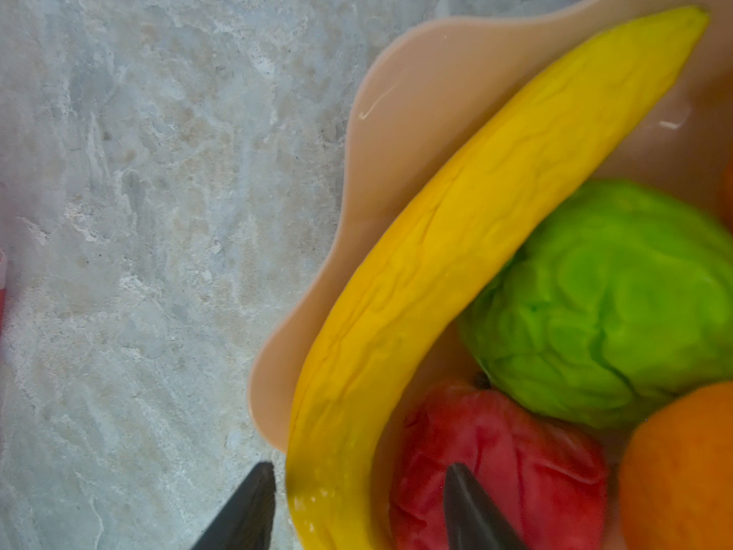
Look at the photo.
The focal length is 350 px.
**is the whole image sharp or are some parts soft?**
a bit soft in places, especially the gripper tips

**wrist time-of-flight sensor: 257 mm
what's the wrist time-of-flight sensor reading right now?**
it's reading 257 mm.

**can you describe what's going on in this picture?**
a pale peach bowl with a wavy rim sits on a mottled grey surface, holding what look like wrinkled toy fruits and vegetables in yellow, green, red and orange. two dark gripper fingertips reach in from the bottom edge, one on either side of the yellow banana's lower end.

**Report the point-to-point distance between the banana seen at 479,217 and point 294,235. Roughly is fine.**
113 millimeters

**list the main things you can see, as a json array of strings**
["yellow banana", "wrinkled green round item", "wrinkled red item", "orange round item", "peach bowl", "grey mottled surface", "dark gripper fingertips"]

